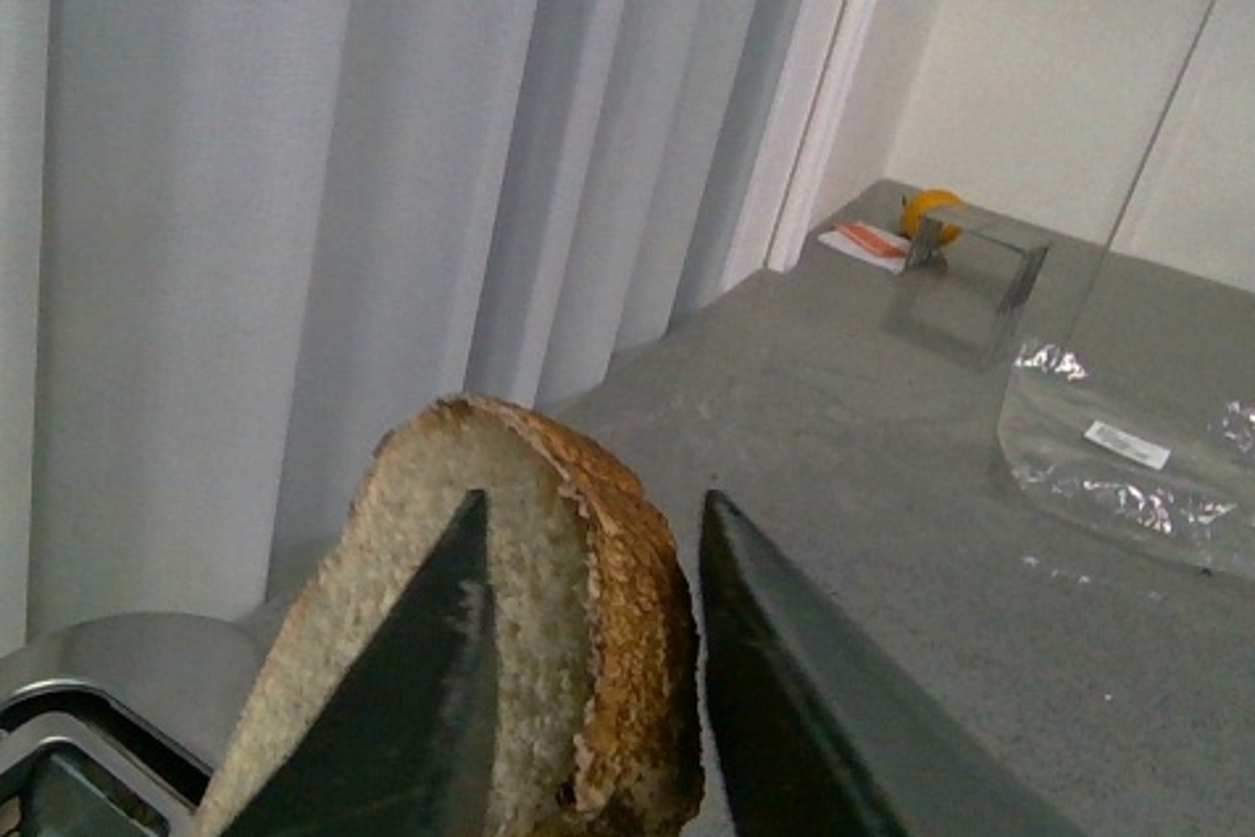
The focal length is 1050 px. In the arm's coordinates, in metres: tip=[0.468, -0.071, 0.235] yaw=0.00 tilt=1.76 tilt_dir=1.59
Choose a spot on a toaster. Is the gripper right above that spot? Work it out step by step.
Toaster: at (14, 796)
Spot straight below the gripper: (567, 516)
Offset right in the picture ≈ -0.100 m
Offset up in the picture ≈ 0.092 m (measured in the arm's xy plane; from this camera angle, the point appears below the landing spot)
Picture right, in the arm's axes = (cos(yaw), sin(yaw)) = (cos(0.00), sin(0.00)) = (1.000, 0.000)
Picture up, in the arm's axes = (-sin(yaw), cos(yaw)) = (0.000, 1.000)
Move = offset right · picture right + offset up · picture up = -0.100 · (1.000, 0.000) + 0.092 · (0.000, 1.000) = (-0.100, 0.092) m
New position = tip + move = (0.468, -0.071) + (-0.100, 0.092) = (0.368, 0.021) m
Distance to move = √((-0.100)² + 0.092²) = 0.136 m
Lined up (within 0.02 m)? 0.136 ≥ 0.02, so no
